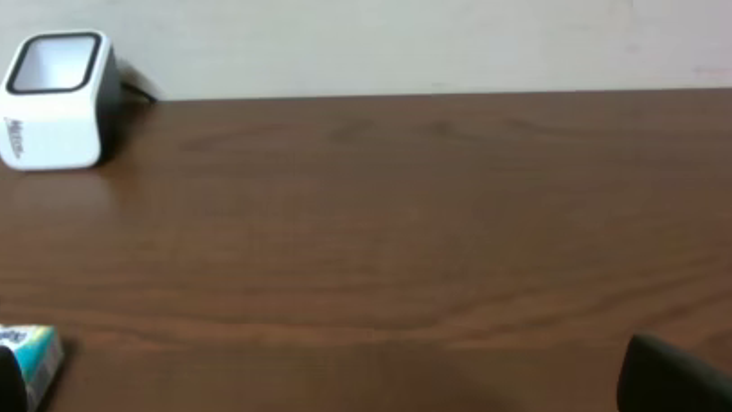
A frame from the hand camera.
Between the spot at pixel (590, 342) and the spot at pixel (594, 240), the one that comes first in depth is the spot at pixel (590, 342).
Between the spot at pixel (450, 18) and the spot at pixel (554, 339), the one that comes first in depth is the spot at pixel (554, 339).
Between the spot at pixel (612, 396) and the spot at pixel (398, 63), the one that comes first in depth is the spot at pixel (612, 396).
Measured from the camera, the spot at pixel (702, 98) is 59.0 centimeters away.
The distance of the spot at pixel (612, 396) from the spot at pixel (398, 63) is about 37.8 centimeters.
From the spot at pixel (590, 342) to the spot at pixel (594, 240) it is 9.7 centimeters.
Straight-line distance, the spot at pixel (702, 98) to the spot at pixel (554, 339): 38.8 centimeters.
